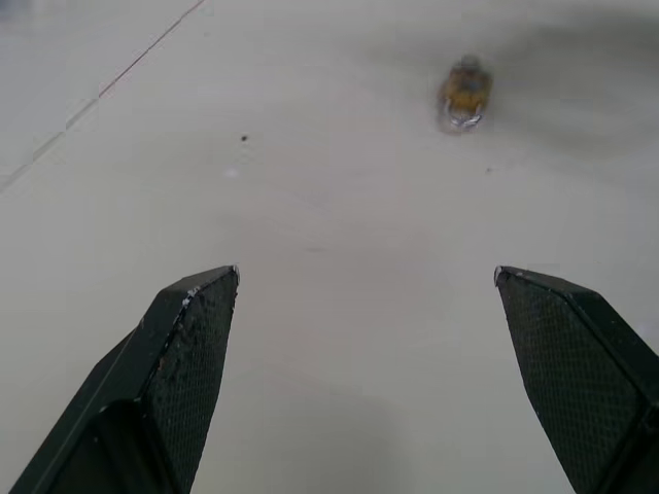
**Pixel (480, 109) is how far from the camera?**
It's about 8.3in away.

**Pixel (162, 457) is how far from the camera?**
It's about 2.4in away.

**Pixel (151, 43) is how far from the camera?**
It's about 9.5in away.

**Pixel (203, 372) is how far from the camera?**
It's about 3.0in away.

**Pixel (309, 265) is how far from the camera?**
It's about 6.0in away.

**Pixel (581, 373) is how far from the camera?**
It's about 2.7in away.

